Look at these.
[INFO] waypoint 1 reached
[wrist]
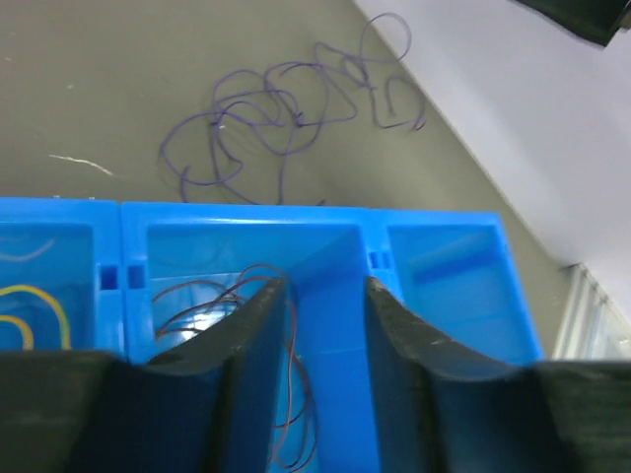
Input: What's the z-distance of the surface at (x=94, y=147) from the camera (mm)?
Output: 290
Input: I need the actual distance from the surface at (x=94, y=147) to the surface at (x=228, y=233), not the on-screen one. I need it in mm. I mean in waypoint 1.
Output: 154
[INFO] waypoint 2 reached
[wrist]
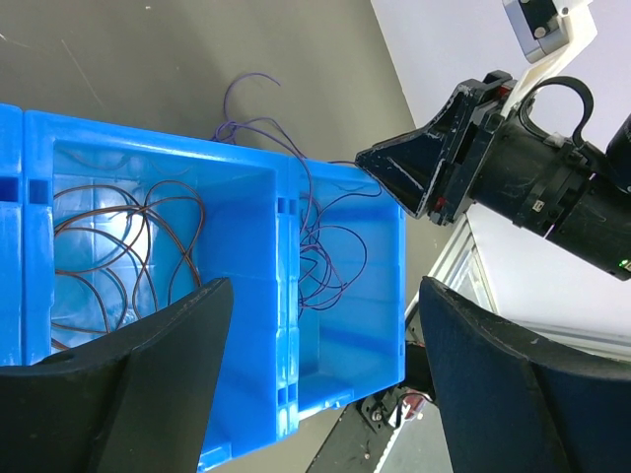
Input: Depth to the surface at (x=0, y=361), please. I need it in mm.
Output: 160
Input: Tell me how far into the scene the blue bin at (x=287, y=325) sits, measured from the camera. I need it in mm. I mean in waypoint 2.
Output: 275
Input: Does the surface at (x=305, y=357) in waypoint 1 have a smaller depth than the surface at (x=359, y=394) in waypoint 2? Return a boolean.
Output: true
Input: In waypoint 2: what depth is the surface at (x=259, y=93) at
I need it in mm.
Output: 394
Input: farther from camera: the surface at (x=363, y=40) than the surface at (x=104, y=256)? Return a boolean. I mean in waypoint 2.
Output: true
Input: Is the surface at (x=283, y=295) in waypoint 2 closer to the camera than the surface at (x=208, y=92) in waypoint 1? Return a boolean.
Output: true
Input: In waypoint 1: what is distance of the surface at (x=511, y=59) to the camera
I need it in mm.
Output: 492
